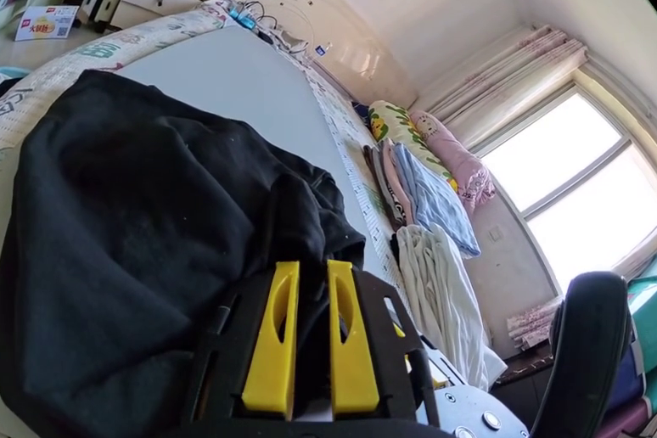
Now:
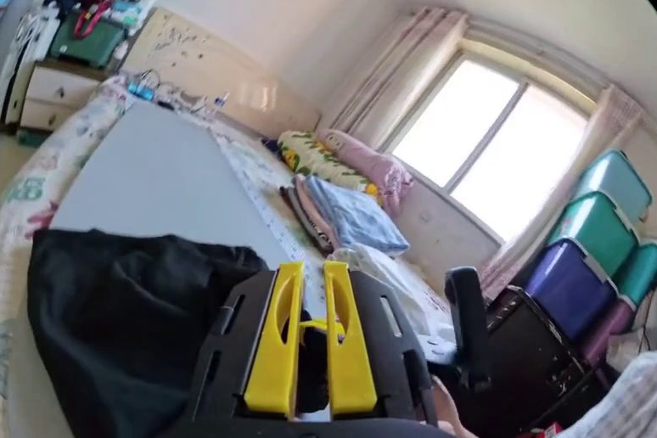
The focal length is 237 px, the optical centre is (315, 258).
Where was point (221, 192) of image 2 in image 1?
[307, 123]
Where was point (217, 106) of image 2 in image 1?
[316, 55]
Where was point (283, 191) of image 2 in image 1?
[366, 150]
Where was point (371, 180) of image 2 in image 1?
[454, 176]
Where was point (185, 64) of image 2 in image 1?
[293, 6]
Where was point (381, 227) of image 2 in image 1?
[459, 222]
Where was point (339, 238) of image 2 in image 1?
[415, 215]
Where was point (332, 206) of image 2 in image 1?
[416, 180]
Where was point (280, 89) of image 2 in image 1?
[384, 59]
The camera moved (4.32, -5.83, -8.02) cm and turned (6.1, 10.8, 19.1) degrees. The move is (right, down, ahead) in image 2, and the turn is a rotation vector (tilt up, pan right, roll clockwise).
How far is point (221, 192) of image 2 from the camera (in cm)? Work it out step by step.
Same point in image 1: (307, 123)
Lens distortion: too large to triangulate
Estimated depth ≈ 68.2 cm
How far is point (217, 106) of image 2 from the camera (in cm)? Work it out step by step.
Same point in image 1: (316, 55)
Lens distortion: too large to triangulate
Estimated depth ≈ 161.6 cm
